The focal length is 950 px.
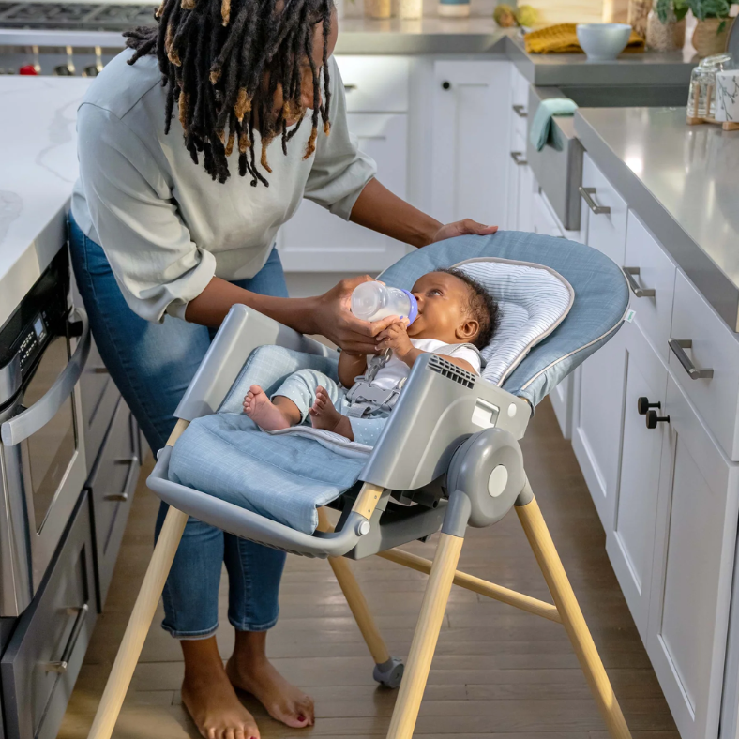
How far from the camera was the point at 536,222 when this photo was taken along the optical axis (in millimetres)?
2800

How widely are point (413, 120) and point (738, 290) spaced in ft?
8.11

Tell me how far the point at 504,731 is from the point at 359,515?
750mm

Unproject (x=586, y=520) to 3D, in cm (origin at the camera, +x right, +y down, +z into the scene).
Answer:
(52, 36, 228)

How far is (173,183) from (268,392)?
332 millimetres

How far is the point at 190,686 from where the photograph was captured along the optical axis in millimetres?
1669

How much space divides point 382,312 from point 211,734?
0.78m

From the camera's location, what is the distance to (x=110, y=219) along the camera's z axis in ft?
4.41

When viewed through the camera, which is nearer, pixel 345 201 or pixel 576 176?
pixel 345 201

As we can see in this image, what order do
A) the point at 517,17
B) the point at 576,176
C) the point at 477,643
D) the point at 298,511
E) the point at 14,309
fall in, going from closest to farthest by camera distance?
the point at 298,511, the point at 14,309, the point at 477,643, the point at 576,176, the point at 517,17

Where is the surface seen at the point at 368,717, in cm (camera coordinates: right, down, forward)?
(0, 62, 168)

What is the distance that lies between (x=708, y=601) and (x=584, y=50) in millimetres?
1967

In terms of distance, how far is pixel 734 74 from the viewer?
72.7 inches

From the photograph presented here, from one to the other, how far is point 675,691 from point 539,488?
97cm

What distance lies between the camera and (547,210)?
103 inches

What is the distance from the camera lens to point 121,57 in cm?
138

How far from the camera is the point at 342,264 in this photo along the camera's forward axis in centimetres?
357

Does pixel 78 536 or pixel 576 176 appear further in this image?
pixel 576 176

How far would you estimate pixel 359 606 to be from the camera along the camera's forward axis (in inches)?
65.9

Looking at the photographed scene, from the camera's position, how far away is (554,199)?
7.75 ft

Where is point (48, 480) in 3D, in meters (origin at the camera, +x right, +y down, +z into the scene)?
(-0.51, 0.18, 1.51)

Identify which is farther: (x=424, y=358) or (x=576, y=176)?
(x=576, y=176)

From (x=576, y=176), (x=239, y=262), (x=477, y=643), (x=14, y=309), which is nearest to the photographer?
(x=14, y=309)
